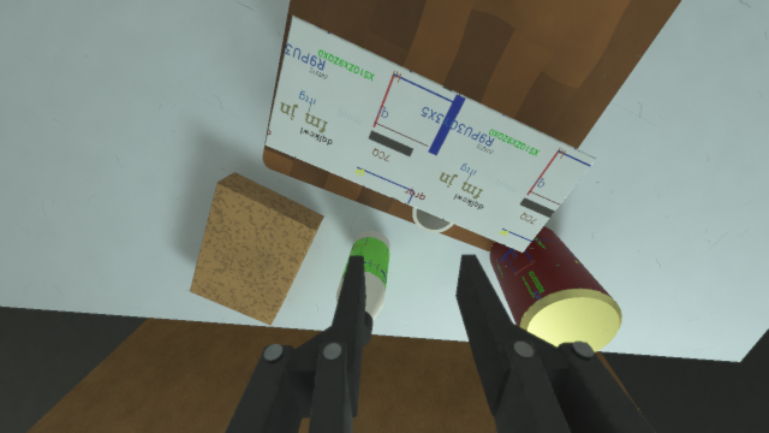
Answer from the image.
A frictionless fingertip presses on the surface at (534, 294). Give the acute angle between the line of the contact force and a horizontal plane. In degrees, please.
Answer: 0
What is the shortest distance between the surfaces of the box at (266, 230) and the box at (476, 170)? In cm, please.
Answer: 9
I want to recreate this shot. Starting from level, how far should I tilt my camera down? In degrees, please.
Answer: 63
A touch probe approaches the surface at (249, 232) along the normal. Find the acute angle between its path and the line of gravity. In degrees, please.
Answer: 0
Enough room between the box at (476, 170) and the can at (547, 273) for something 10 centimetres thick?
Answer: no
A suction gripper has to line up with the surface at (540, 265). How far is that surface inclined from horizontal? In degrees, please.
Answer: 90
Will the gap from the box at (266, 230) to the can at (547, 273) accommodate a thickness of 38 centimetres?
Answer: no
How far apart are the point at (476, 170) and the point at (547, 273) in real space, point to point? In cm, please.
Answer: 12
